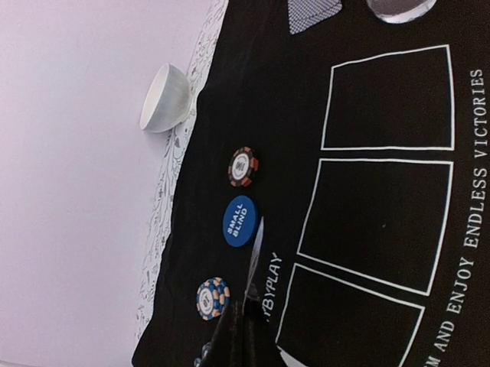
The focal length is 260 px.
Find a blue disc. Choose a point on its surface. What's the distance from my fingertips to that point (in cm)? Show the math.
Where the fingertips would meet: pixel (243, 312), depth ≈ 9.4 cm
Blue disc: pixel (240, 218), depth ≈ 23.7 cm
Ahead = object depth - fingertip depth = 23.7 - 9.4 = 14.3 cm
Right of the fingertips ≈ -0.2 cm
Down from the fingertips ≈ -1.7 cm
Distance = sqrt(ahead^2 + right^2 + down^2) = sqrt(14.3^2 + (-0.2)^2 + (-1.7)^2) = 14.4 cm
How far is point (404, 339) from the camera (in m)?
0.102
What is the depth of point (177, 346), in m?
0.285
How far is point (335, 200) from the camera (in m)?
0.164
